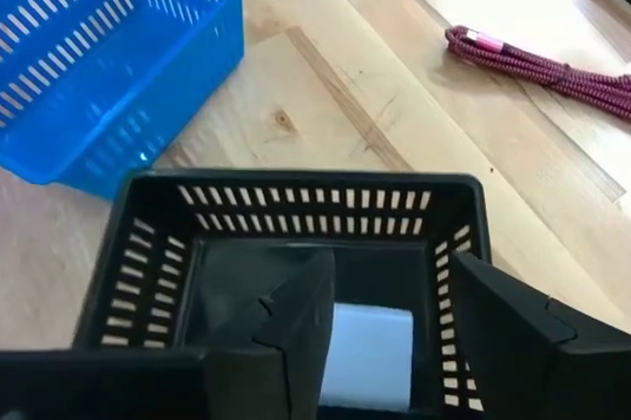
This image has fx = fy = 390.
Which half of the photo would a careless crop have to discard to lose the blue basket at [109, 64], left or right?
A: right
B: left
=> B
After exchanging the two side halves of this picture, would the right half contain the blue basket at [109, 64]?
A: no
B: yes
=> B
